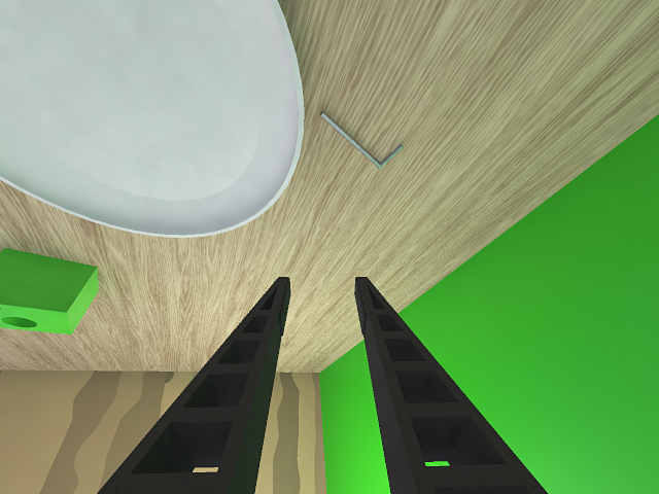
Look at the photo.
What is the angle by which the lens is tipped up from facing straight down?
49 deg
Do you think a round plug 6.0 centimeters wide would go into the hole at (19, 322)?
nope
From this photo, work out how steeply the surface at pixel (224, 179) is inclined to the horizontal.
0 deg
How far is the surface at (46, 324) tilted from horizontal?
0 deg
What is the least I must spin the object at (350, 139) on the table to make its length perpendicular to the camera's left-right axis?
43 deg
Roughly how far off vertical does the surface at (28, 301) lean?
0 deg
